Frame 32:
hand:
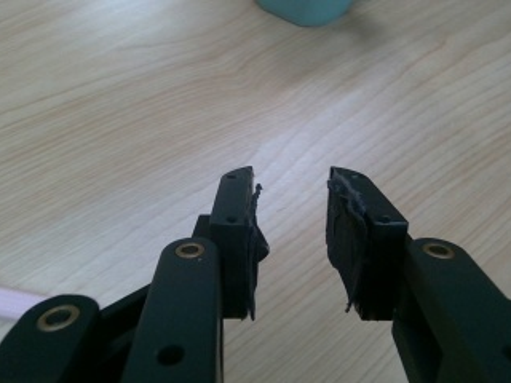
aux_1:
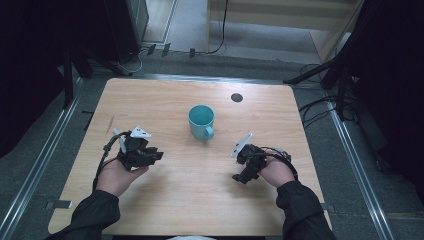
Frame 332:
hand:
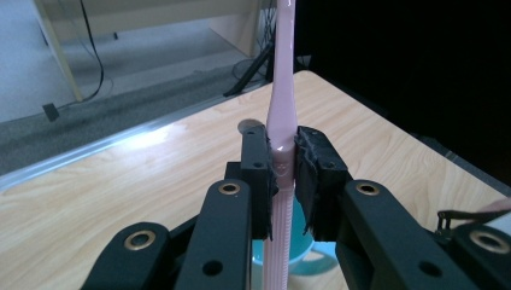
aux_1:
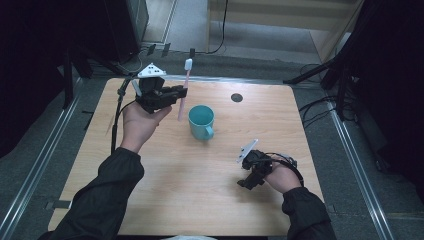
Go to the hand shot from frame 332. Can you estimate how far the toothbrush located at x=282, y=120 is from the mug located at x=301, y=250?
158 mm.
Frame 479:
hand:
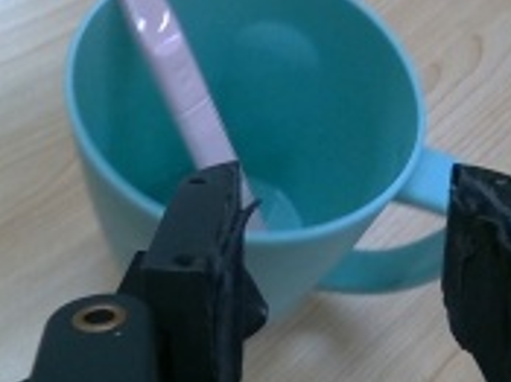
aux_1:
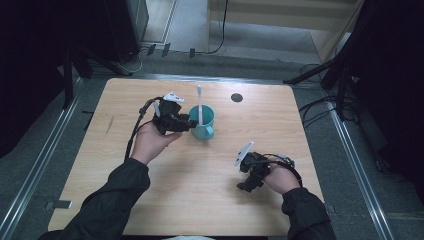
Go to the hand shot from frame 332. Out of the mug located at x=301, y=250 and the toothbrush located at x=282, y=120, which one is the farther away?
The mug.
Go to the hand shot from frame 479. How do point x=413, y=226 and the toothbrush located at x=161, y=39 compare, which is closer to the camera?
The toothbrush located at x=161, y=39.
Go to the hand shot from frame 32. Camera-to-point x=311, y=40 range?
220 mm.
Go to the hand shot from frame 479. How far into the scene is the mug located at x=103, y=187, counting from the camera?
146 mm.
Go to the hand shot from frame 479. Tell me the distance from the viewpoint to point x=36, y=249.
233 mm.
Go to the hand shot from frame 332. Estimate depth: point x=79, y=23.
1246 mm.
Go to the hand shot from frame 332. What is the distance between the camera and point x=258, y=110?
505 mm.
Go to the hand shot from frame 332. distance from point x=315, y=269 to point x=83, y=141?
1308 mm.
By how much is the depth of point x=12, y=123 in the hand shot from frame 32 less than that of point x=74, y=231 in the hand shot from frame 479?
60 mm.
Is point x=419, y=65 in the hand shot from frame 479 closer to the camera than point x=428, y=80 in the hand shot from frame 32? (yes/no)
No.
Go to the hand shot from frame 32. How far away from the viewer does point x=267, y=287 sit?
166 mm.
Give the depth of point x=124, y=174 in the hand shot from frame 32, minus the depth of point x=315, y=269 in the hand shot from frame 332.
-92 mm.
